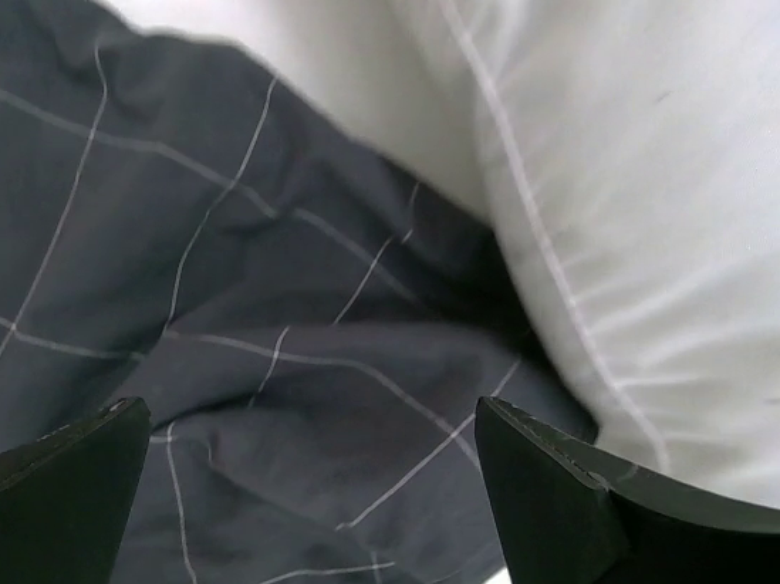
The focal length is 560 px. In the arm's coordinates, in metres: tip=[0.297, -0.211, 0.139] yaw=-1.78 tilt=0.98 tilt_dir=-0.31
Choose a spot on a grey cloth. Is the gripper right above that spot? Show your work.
Grey cloth: at (115, 213)
Spot straight below the gripper: (287, 402)
Error right in the picture ≈ -0.077 m
Error up in the picture ≈ 0.088 m
Picture right, in the arm's axes = (cos(yaw), sin(yaw)) = (cos(-1.78), sin(-1.78)) = (-0.208, -0.978)
Picture up, in the arm's axes = (-sin(yaw), cos(yaw)) = (0.978, -0.208)
Move = error right * picture right + error up * picture up = -0.077 * (-0.208, -0.978) + 0.088 * (0.978, -0.208) = (0.102, 0.057) m
Goal = tip + move = (0.297, -0.211) + (0.102, 0.057) = (0.399, -0.154) m
Distance to move = sqrt(0.102^2 + 0.057^2) = 0.117 m
Lined up (within 0.02 m)? 0.117 >= 0.02, so no
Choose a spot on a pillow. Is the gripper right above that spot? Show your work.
Pillow: at (627, 117)
Spot straight below the gripper: (287, 402)
Error right in the picture ≈ 0.092 m
Error up in the picture ≈ 0.082 m
Picture right, in the arm's axes = (cos(yaw), sin(yaw)) = (cos(-1.78), sin(-1.78)) = (-0.208, -0.978)
Picture up, in the arm's axes = (-sin(yaw), cos(yaw)) = (0.978, -0.208)
Move = error right * picture right + error up * picture up = 0.092 * (-0.208, -0.978) + 0.082 * (0.978, -0.208) = (0.061, -0.107) m
Goal = tip + move = (0.297, -0.211) + (0.061, -0.107) = (0.358, -0.318) m
Distance to move = sqrt(0.061^2 + (-0.107)^2) = 0.123 m
Lined up (within 0.02 m)? 0.123 >= 0.02, so no
